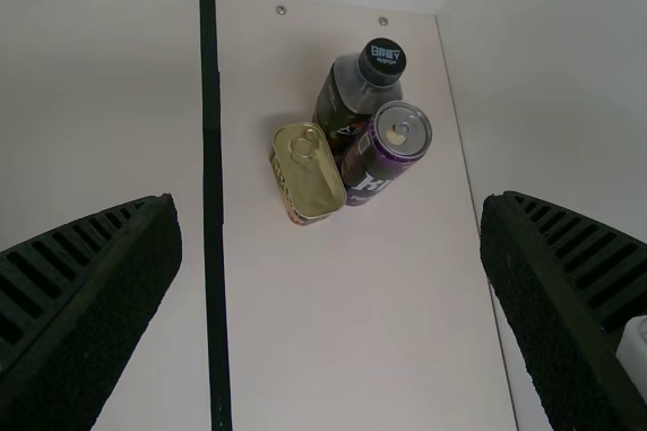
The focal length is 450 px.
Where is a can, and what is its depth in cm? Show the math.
Pixel: (396, 138)
Edge pixels: (361, 134), (400, 173)
Size in pixels = √((400 − 361)² + (173 − 134)²) = 55 px
Physical size ≈ 4.9 cm
Depth = focal length × physical size ÷ size in pixels = 450 × 4.9 ÷ 55 = 40.1 cm
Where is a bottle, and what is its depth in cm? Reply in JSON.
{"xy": [363, 80], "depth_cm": 40.0}
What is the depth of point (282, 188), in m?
0.468
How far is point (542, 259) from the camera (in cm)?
8.6
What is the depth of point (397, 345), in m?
0.472
